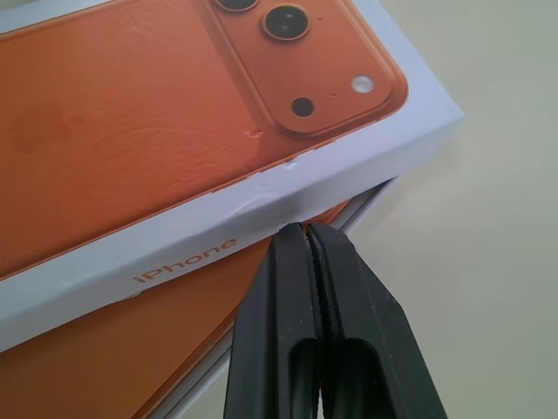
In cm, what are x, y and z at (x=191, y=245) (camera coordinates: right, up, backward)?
(-2.2, -1.0, -9.1)

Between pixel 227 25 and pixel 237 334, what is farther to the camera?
pixel 227 25

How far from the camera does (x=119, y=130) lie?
96mm

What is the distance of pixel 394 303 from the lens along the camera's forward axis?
65 mm

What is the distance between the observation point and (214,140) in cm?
9.6

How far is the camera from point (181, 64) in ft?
0.340

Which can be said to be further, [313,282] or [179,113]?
[179,113]

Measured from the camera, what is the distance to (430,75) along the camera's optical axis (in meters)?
0.105

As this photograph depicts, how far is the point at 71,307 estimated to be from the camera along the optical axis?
3.57 inches

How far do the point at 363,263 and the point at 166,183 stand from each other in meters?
0.054

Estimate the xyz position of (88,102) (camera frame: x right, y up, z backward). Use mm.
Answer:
(-54, 31, -99)

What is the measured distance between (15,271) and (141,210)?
0.034 m

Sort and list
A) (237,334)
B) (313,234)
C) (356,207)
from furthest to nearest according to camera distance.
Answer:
(356,207), (313,234), (237,334)

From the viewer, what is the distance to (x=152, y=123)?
9.7 centimetres

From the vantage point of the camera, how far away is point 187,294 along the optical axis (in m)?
0.107

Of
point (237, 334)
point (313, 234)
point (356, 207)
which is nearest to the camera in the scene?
point (237, 334)

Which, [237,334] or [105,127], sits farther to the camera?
[105,127]

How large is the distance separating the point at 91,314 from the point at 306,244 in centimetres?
7.0

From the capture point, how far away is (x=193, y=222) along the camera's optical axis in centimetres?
8.8

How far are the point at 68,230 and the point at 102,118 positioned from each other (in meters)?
0.033

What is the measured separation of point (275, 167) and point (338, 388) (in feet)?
0.180

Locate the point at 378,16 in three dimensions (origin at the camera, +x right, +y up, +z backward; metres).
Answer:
(0.034, 0.062, -0.110)
